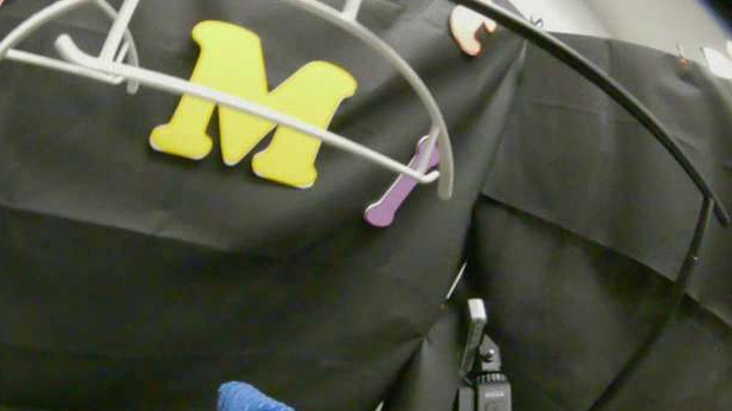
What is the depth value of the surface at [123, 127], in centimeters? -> 48.9
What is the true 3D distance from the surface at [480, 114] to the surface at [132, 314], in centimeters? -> 92.8
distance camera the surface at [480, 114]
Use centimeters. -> 90.8
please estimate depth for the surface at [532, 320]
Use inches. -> 39.1
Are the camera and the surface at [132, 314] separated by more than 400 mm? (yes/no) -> yes
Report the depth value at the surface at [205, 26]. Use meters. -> 0.525
